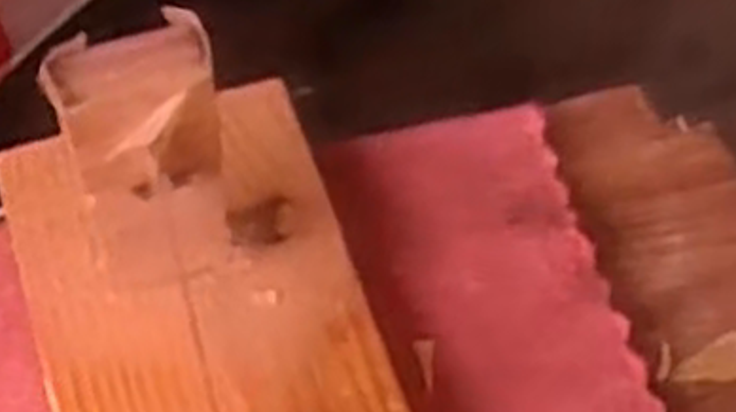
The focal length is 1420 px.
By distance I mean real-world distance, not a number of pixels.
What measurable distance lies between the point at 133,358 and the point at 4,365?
1.72 inches

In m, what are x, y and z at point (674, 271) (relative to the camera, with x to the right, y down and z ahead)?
(0.089, 0.019, 0.415)

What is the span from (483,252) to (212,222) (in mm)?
89

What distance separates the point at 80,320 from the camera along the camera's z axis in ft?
1.271

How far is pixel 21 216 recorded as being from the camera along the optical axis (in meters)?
0.406

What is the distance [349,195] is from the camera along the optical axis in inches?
16.64

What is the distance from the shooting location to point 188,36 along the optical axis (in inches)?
12.03

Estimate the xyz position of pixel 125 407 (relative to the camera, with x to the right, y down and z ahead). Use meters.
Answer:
(-0.064, 0.054, 0.374)

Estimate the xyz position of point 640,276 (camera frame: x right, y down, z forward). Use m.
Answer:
(0.079, 0.021, 0.414)

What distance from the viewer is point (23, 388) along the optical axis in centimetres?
39.5

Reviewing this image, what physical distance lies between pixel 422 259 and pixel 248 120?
0.216ft

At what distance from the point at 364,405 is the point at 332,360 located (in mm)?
16

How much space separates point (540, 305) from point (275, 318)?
76 mm

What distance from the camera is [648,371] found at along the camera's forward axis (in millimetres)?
395

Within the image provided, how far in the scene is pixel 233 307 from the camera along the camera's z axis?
387mm

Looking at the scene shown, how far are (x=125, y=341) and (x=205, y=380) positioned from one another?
2.6 centimetres

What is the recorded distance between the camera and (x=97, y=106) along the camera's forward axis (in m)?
0.298

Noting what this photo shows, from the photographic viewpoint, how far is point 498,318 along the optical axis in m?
0.401
